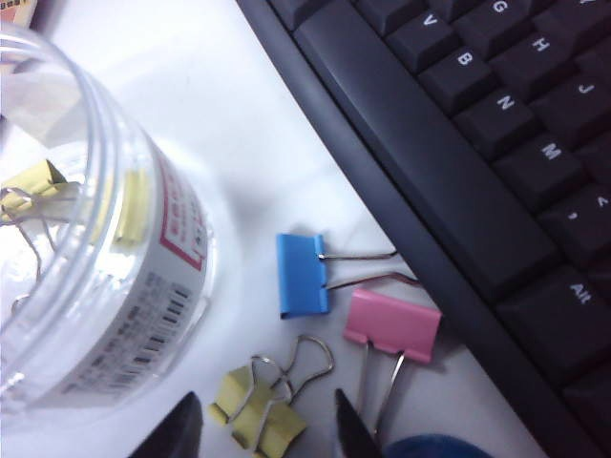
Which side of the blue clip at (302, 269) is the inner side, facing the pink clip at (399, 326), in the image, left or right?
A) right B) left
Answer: A
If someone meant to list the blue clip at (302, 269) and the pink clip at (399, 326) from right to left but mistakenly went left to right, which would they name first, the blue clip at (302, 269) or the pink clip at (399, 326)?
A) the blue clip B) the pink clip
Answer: A
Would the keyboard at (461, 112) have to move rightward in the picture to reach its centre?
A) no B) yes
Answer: A
